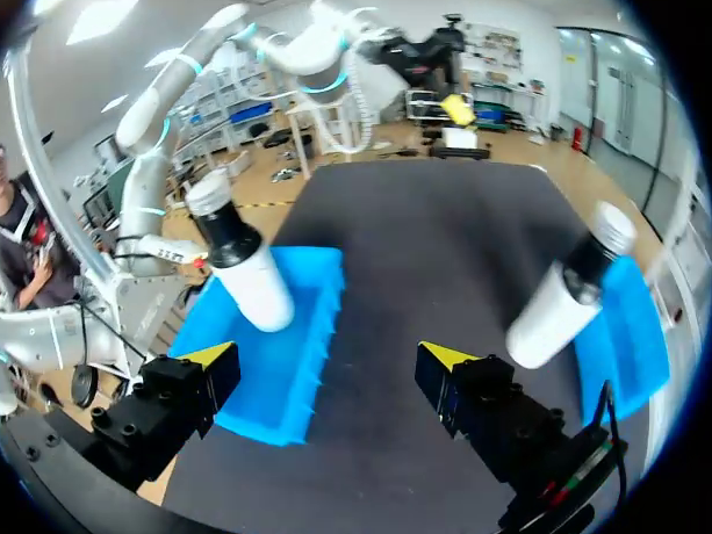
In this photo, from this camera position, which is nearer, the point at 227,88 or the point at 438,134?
the point at 438,134

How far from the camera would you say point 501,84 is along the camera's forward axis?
260.7 centimetres

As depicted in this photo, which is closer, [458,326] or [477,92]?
[458,326]

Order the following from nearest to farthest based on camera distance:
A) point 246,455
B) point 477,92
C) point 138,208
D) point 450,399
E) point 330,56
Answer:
point 450,399 < point 246,455 < point 330,56 < point 138,208 < point 477,92

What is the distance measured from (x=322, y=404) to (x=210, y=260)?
0.627 ft

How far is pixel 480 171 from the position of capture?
53.9 cm

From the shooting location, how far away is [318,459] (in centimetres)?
19.3

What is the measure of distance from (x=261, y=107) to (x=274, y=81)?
50.4cm

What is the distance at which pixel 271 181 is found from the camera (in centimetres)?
240.0

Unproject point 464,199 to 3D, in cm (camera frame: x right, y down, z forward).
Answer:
(22.6, -13.9, 46.4)

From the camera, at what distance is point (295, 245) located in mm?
424

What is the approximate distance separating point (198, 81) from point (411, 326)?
5.304m

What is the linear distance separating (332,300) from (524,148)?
3.450 metres

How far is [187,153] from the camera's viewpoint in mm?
3791

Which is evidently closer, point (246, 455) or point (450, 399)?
point (450, 399)

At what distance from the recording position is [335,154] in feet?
8.747

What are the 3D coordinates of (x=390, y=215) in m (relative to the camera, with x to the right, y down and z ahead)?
(0.066, -0.097, 0.452)

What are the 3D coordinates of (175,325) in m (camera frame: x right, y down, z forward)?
(-0.434, 0.148, 0.469)

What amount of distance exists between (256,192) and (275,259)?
230.2 centimetres

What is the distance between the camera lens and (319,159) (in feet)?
8.662

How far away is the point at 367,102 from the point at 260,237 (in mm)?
4120

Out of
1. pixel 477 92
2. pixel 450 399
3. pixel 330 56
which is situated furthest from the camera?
pixel 477 92

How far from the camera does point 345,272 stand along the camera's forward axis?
14.47 inches
